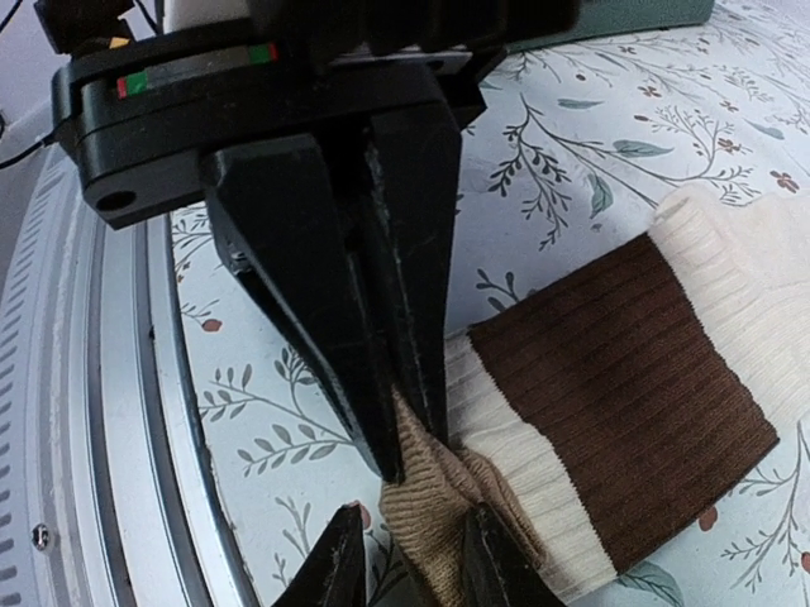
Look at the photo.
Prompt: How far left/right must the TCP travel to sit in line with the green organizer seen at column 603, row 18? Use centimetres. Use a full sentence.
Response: The off-center distance of the green organizer from the gripper centerline is 13.4 cm right.

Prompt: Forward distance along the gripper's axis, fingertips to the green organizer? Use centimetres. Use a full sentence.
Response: The forward offset of the green organizer from the gripper's fingertips along the approach axis is 22.9 cm.

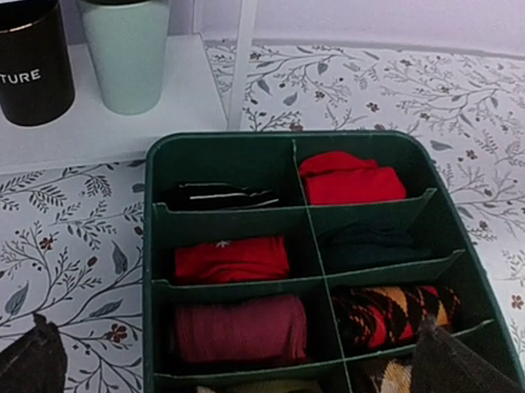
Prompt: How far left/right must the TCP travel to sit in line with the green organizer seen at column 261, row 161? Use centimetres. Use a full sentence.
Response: The off-center distance of the green organizer from the gripper centerline is 2.0 cm right.

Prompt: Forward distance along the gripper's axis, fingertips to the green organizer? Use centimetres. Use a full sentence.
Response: The forward offset of the green organizer from the gripper's fingertips along the approach axis is 23.9 cm.

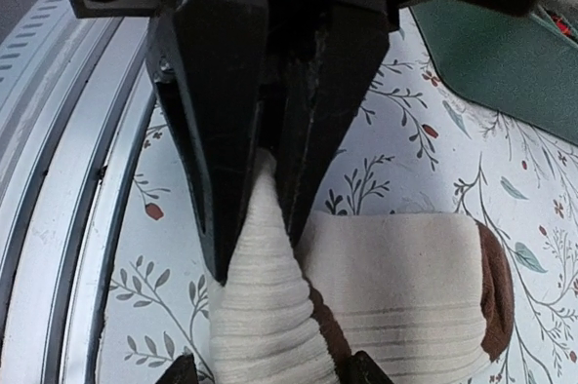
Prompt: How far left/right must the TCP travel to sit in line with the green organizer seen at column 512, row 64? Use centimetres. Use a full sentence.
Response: The off-center distance of the green organizer from the gripper centerline is 15.2 cm right.

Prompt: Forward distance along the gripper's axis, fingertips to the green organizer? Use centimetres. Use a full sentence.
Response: The forward offset of the green organizer from the gripper's fingertips along the approach axis is 11.5 cm.

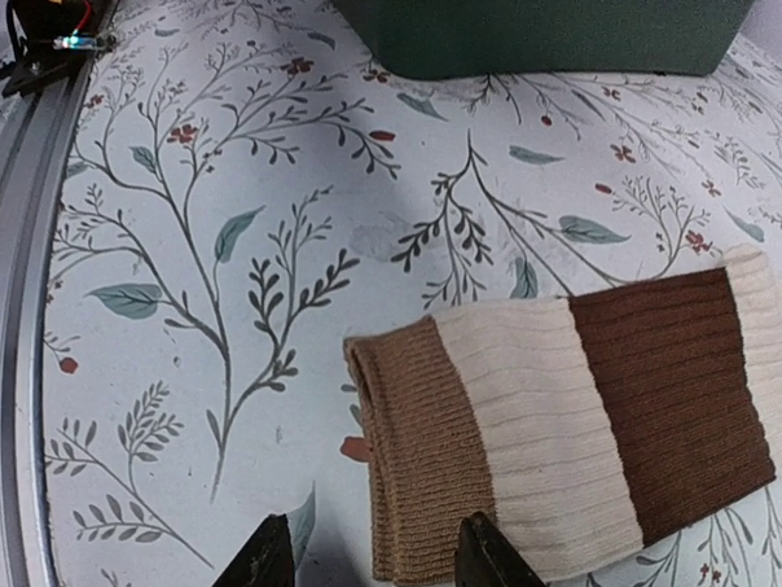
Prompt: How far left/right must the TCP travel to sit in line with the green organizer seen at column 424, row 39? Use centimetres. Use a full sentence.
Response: The off-center distance of the green organizer from the gripper centerline is 2.5 cm right.

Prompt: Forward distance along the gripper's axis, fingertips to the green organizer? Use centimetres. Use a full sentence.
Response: The forward offset of the green organizer from the gripper's fingertips along the approach axis is 15.8 cm.

